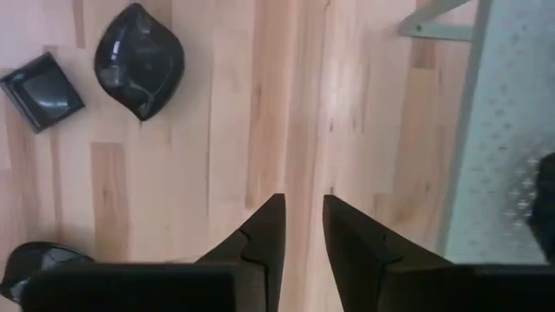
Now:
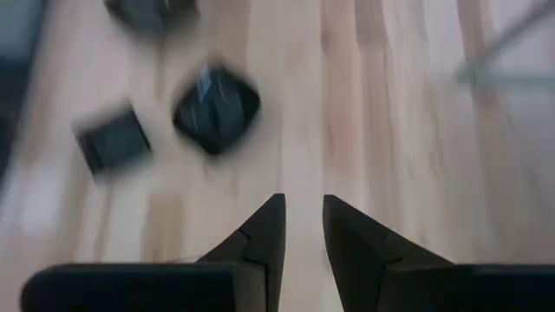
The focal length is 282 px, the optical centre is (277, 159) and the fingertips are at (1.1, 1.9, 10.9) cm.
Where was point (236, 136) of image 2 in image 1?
[167, 93]
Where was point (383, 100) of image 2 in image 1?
[317, 54]
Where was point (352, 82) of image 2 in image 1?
[287, 32]
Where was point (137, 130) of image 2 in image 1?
[65, 84]
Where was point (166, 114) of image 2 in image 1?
[90, 63]
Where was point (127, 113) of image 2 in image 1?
[50, 67]
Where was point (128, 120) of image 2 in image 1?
[53, 73]
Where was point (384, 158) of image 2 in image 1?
[309, 117]
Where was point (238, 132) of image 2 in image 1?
[169, 89]
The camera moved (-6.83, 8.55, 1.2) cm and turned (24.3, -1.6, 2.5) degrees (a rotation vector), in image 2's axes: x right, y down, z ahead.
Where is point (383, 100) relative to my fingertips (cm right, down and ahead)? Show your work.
In image 1: (317, 54)
Lens distortion: small
Corrected for the turn = (317, 54) rotated by (-24.3, 1.6, -2.5) degrees = (321, 176)
Shift in y = 176 - 100 = 76 px
Pixels from centre = 176 - 159 = 17 px
Depth = (focal length * move down - pixels from centre * move ahead) / shift = (282 * 8.55 - 17 * 1.2) / 76 = (2411.1 - 20.4) / 76 = 2390.7 / 76 = 31.5 cm
Right of the camera = (x - centre x) * depth / focal length = (383 - 277) * 31.5 / 282 = 11.8 cm
Down from the camera = (y - centre y) * depth / focal length = (100 - 159) * 31.5 / 282 = -6.6 cm
Offset = (right, down, depth) - fingertips = (11.8, -6.6, 31.5) - (1.1, 1.9, 10.9) = (10.7, -8.5, 20.6) cm
Would closing now pinch that exact spot? no
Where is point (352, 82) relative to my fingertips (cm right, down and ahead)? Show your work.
In image 1: (287, 32)
Lens distortion: small
Corrected for the turn = (287, 32) rotated by (-24.3, 1.6, -2.5) degrees = (291, 159)
Shift in y = 159 - 82 = 77 px
Pixels from centre = 159 - 159 = 0 px
Depth = (focal length * move down - pixels from centre * move ahead) / shift = (282 * 8.55 - 0 * 1.2) / 77 = (2411.1 - 0) / 77 = 2411.1 / 77 = 31.3 cm
Right of the camera = (x - centre x) * depth / focal length = (352 - 277) * 31.3 / 282 = 8.3 cm
Down from the camera = (y - centre y) * depth / focal length = (82 - 159) * 31.3 / 282 = -8.5 cm
Offset = (right, down, depth) - fingertips = (8.3, -8.5, 31.3) - (1.1, 1.9, 10.9) = (7.2, -10.4, 20.4) cm
Would closing now pinch that exact spot? no
